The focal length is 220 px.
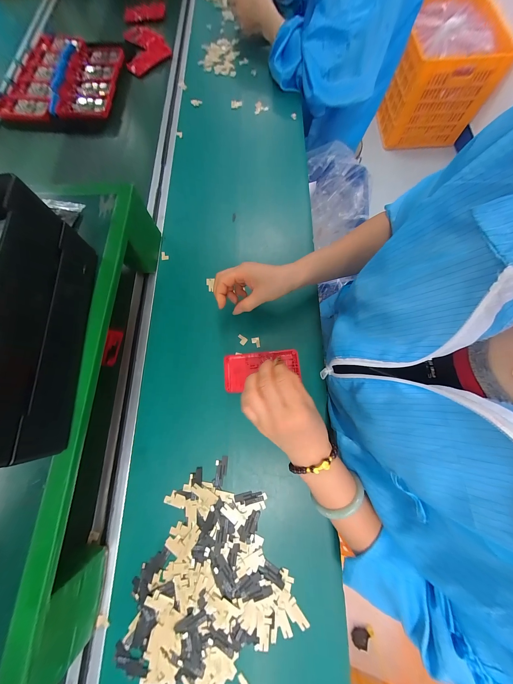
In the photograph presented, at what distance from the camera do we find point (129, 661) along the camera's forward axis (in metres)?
0.267

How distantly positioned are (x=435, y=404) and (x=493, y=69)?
1.927m

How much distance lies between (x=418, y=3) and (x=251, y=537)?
111.9 centimetres

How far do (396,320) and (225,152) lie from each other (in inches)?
26.05

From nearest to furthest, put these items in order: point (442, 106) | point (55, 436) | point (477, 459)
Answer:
point (477, 459) → point (55, 436) → point (442, 106)

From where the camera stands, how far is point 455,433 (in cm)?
17.0

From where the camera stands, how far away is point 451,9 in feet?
3.889

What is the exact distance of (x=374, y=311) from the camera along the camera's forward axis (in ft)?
0.802

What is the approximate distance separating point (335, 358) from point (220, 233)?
74.5cm

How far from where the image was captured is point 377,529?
0.777 ft

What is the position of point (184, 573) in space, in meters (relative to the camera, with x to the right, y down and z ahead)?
(-0.095, 0.305, 0.292)

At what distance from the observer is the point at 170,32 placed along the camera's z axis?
0.694 meters

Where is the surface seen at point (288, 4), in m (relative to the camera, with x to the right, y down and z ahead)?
(0.100, -1.045, 0.689)

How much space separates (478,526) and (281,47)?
0.893 m

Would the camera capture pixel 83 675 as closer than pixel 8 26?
Yes

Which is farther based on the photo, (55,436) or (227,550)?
(227,550)

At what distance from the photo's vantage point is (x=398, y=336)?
21.3 centimetres

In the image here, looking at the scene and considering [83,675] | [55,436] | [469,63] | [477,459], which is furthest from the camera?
[469,63]

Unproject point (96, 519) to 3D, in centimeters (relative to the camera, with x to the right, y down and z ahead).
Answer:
(-22.5, 25.0, 31.3)

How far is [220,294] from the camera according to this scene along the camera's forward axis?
1.057 ft

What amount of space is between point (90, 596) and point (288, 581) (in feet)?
0.793

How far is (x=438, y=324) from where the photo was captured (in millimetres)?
187

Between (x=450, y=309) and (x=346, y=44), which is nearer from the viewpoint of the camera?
(x=450, y=309)
